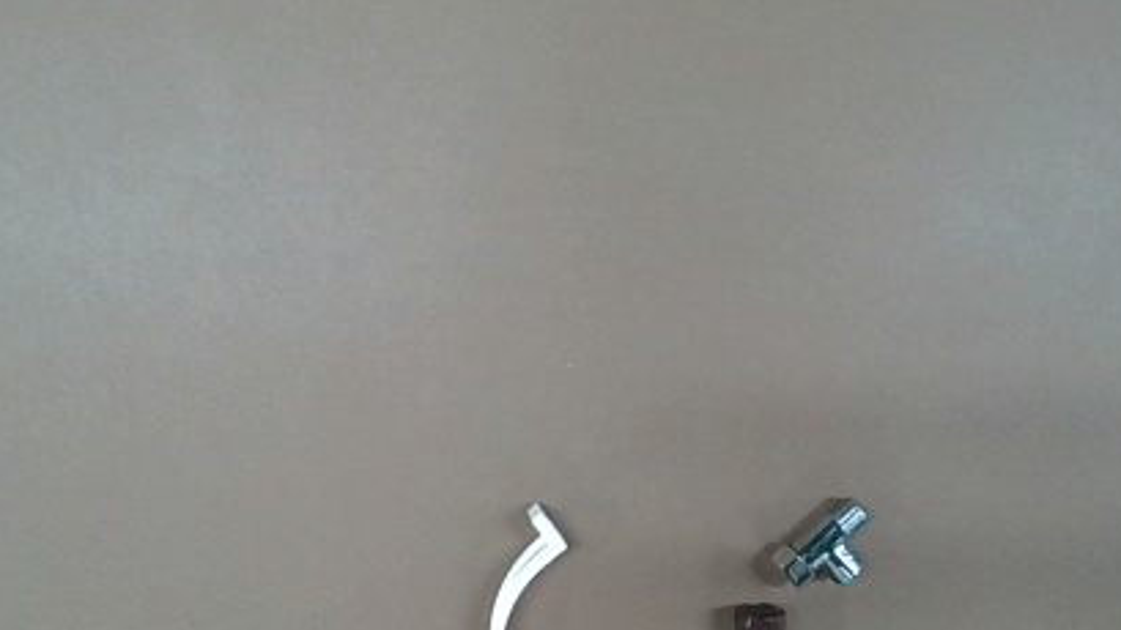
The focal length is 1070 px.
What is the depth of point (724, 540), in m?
0.629
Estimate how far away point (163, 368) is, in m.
0.602
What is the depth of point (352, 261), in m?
0.596
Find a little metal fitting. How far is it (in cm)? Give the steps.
Location: (823, 549)
Endpoints: (793, 582), (868, 522)
Size in pixels = sqrt((868 - 793)**2 + (582 - 522)**2) = 96 px
Real size ~ 5.9 cm
Depth = focal length * real size / size in pixels = 1070 * 5.9 / 96 = 65.8 cm
